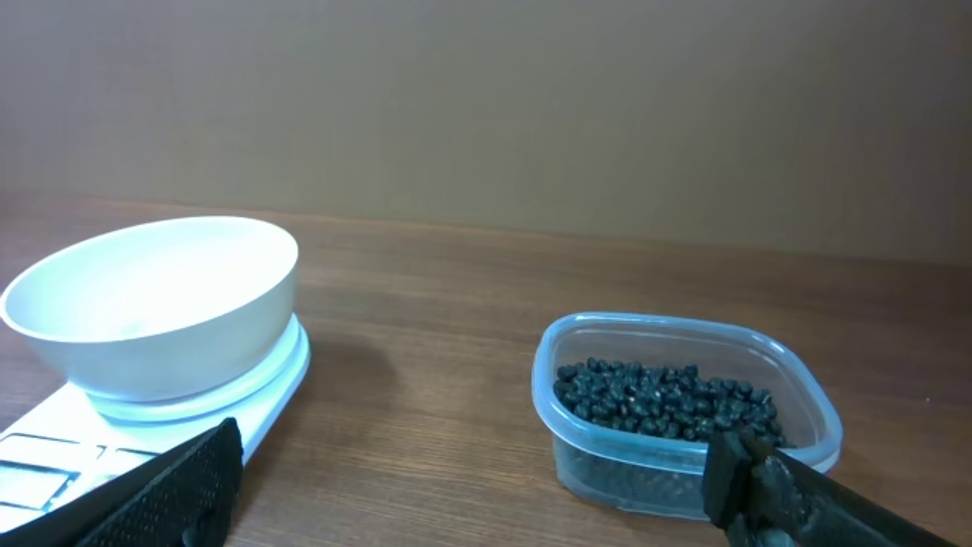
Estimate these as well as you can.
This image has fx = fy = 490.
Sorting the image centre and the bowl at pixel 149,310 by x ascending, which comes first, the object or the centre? the object
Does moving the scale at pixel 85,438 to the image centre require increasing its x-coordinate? yes
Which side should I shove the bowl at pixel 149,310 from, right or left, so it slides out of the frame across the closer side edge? right
